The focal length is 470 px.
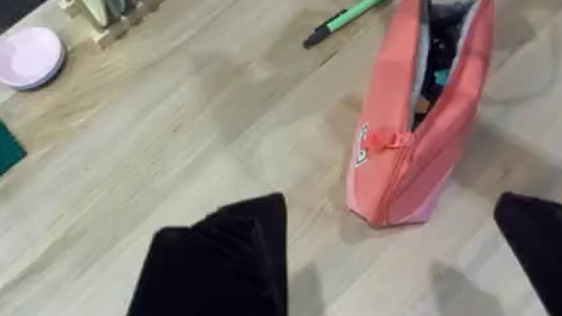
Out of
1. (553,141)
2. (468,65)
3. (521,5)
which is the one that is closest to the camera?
(468,65)

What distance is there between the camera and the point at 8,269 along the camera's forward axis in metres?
0.458

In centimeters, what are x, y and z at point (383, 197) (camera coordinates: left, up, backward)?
(-8.1, -3.1, -37.6)

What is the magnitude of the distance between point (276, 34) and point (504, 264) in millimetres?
327

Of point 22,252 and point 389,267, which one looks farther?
point 22,252

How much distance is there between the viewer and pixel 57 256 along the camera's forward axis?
45.6 cm

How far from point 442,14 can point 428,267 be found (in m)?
0.241

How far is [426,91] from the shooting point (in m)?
0.437

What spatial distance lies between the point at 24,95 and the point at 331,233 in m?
0.379

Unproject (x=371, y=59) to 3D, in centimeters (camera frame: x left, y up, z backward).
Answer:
(-9.5, 10.4, -50.1)

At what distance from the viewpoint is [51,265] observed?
45.4 centimetres

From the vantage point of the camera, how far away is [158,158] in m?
0.486

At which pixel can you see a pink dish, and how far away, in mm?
[30, 57], 547 mm

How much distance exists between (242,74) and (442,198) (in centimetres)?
24.2

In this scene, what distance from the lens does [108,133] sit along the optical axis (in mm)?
505

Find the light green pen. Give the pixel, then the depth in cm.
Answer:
(359, 8), 51.8 cm

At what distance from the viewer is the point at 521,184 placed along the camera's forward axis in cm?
43.1

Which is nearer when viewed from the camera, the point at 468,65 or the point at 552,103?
the point at 468,65

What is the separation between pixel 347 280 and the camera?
415 mm
